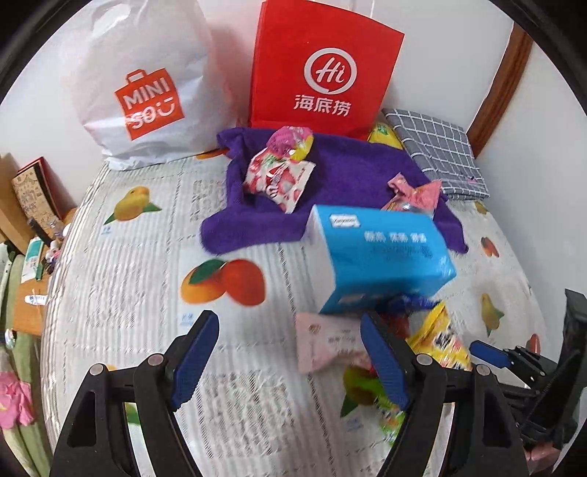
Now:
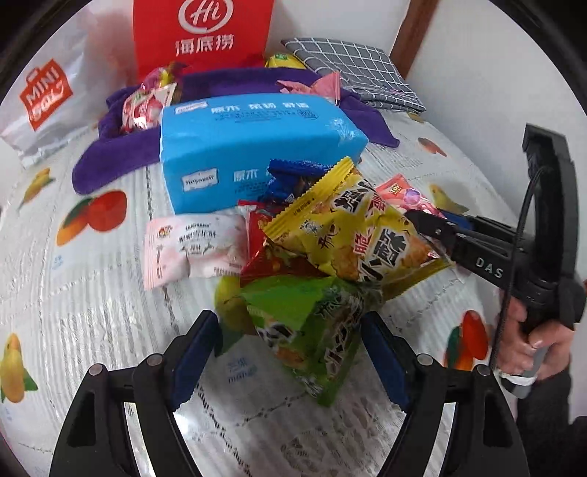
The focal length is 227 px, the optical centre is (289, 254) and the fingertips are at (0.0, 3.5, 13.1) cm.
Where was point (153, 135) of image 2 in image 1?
[292, 219]
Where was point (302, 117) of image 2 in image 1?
[423, 256]
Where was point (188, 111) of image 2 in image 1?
[344, 226]
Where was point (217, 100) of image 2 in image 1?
[363, 215]
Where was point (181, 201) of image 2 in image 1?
[329, 307]
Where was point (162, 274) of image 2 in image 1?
[316, 364]
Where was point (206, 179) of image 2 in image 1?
[355, 298]
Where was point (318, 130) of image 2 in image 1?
[431, 271]
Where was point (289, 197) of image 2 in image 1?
[406, 325]
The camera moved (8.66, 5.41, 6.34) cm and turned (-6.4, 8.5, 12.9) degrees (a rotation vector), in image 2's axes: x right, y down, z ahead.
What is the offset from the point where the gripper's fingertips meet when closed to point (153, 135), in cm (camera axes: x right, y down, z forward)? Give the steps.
Match in image 1: (292, 219)
Lens distortion: too large to triangulate
Estimated depth ≈ 15.9 cm
Right of the camera ≈ -12.5 cm
Down from the camera ≈ -11.0 cm
Offset = (right, down, depth) - fingertips = (-12.5, -11.0, 15.9) - (0.0, 3.5, 13.1) = (-12.5, -14.5, 2.8) cm
Between the fingers? no
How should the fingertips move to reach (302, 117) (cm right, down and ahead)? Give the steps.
Match in image 1: (423, 256)
Lens distortion: too large to triangulate
Estimated depth ≈ 14.5 cm
Right of the camera ≈ 1.0 cm
Down from the camera ≈ -10.2 cm
Offset = (right, down, depth) - fingertips = (1.0, -10.2, 14.5) - (0.0, 3.5, 13.1) = (1.0, -13.7, 1.4) cm
Between the fingers? no
